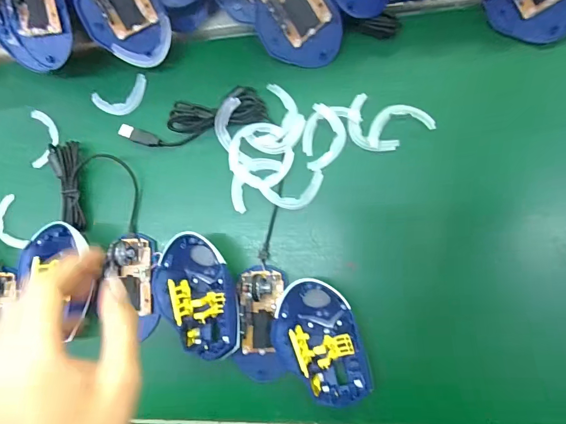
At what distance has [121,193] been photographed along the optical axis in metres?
0.425

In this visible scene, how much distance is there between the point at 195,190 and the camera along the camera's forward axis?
395 millimetres

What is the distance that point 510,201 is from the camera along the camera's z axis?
0.379 metres

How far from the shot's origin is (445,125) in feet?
1.421

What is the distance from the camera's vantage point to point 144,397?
1.362ft

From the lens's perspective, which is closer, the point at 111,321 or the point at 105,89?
the point at 111,321

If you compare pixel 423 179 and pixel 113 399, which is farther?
pixel 423 179

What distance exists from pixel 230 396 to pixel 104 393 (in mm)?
285

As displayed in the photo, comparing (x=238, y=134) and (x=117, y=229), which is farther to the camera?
(x=117, y=229)

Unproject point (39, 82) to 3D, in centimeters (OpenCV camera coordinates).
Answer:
(-27.8, -14.7, 43.2)

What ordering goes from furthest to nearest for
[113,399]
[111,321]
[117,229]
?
1. [117,229]
2. [111,321]
3. [113,399]

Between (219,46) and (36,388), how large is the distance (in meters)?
0.357

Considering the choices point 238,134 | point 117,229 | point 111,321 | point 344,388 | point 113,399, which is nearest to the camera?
point 113,399

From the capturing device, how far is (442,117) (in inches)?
17.02

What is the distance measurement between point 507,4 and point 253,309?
14.66 inches

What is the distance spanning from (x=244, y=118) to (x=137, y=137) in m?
0.120

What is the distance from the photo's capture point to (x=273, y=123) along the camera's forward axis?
1.213ft

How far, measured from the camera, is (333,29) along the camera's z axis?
0.355 m

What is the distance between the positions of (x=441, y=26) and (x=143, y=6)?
29.3cm

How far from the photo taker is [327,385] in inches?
13.07

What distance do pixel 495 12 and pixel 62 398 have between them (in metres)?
0.444

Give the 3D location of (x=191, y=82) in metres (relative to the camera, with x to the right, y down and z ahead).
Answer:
(-0.101, -0.143, 0.413)

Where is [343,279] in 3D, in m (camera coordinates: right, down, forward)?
(0.085, 0.095, 0.502)
